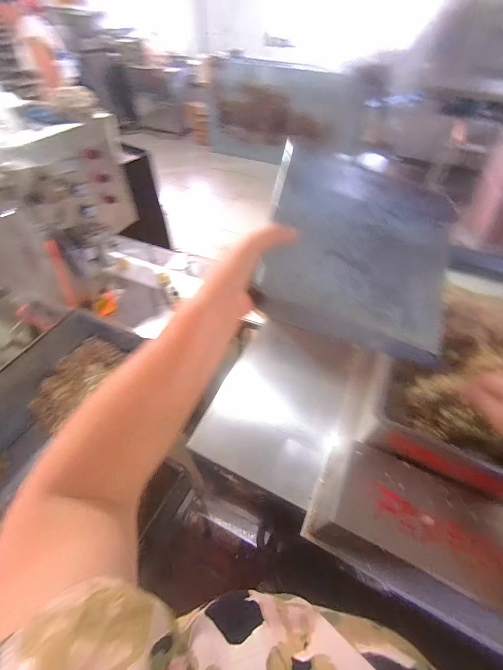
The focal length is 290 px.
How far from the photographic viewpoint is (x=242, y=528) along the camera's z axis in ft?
4.33

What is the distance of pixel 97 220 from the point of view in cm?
109.4

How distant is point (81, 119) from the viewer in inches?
37.31

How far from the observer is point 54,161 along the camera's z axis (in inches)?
35.27

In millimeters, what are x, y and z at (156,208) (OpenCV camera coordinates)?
(-692, -924, 2110)

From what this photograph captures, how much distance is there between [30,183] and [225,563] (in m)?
1.49

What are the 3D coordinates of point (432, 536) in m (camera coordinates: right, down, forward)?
(0.233, 0.260, 0.373)

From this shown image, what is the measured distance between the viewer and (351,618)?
29.5 cm

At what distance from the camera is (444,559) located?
14.18 inches

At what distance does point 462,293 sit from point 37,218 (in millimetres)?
1125

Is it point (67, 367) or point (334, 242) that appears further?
point (67, 367)

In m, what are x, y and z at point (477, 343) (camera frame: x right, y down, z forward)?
(0.376, 0.014, 0.480)

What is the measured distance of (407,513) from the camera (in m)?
0.39

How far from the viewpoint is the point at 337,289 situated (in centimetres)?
37.4

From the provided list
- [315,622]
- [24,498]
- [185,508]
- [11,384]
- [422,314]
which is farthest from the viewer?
[185,508]

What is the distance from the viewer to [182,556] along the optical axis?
115.6 cm

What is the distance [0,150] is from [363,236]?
956 millimetres

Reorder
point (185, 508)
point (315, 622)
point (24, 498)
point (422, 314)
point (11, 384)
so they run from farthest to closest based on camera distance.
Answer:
point (185, 508)
point (11, 384)
point (422, 314)
point (315, 622)
point (24, 498)

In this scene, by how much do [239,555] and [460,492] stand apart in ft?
3.44

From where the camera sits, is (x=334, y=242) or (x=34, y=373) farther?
(x=34, y=373)

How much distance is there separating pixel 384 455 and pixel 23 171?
3.717 feet

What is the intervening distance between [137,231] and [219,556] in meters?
1.98
